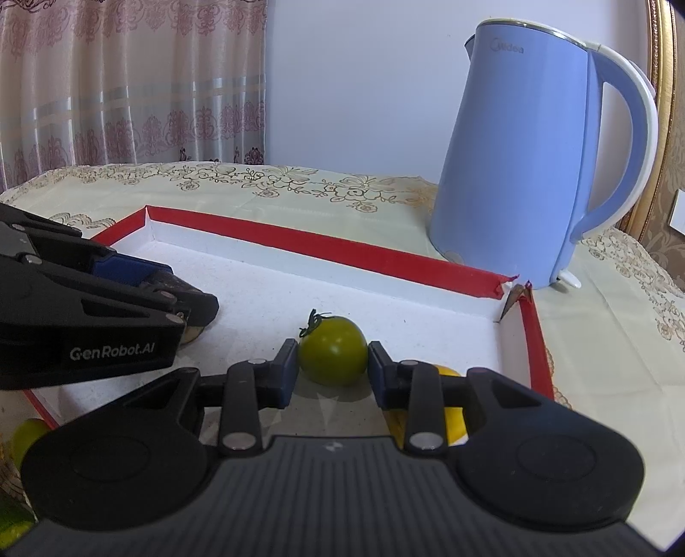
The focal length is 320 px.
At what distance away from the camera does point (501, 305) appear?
195 mm

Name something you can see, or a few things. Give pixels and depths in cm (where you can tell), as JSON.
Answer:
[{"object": "blue kettle", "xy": [536, 172], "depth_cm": 20.6}, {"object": "green tomato", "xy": [332, 355], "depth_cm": 12.8}, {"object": "yellow fruit", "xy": [450, 417]}]

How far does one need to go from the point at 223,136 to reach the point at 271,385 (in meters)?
1.212

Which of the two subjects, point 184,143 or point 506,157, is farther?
point 184,143

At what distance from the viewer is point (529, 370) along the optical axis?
0.139 m

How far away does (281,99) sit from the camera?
3.562 ft

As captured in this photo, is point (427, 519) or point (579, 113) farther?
point (579, 113)

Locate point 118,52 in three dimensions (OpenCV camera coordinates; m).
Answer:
(-0.642, -0.653, 0.617)

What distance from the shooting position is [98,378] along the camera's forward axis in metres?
0.071

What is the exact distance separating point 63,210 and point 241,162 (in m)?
0.945

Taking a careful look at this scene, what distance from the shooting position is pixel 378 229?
1.051ft

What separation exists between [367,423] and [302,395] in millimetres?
35

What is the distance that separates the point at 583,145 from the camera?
183 millimetres

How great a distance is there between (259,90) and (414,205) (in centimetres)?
102.6

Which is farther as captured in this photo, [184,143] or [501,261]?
[184,143]

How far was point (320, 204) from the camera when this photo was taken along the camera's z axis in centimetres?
36.6

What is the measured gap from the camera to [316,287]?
22.3 cm

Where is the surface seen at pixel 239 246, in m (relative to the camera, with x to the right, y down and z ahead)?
(-0.073, -0.020, 0.241)
